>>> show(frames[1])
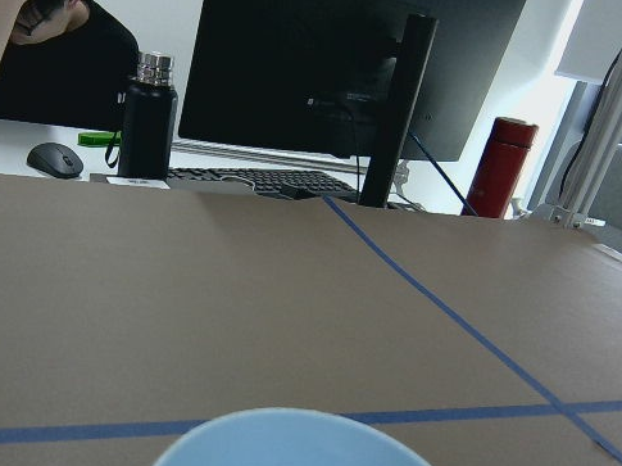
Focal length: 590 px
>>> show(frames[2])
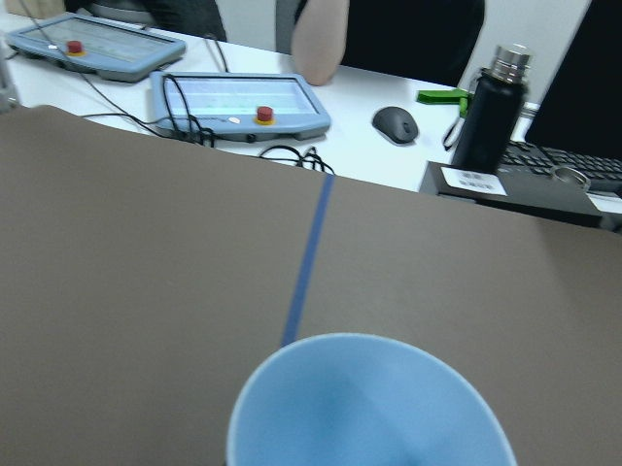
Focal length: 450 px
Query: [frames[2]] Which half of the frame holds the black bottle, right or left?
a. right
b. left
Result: a. right
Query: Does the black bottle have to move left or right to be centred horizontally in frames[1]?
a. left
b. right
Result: b. right
